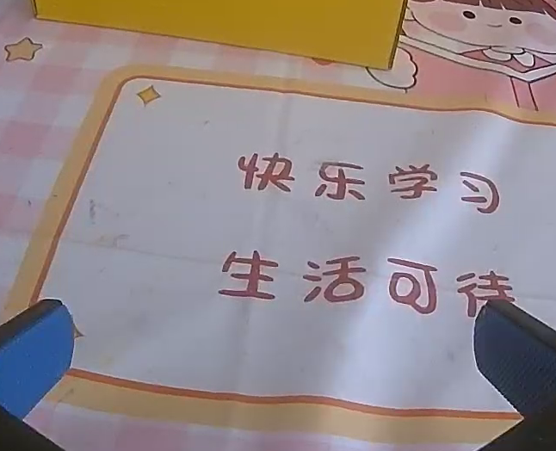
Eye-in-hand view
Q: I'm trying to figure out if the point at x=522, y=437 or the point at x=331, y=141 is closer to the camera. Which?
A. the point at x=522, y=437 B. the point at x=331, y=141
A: A
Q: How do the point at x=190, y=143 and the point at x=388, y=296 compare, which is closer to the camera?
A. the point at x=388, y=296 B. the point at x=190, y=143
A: A
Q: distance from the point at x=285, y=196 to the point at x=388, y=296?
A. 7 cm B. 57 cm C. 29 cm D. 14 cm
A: A
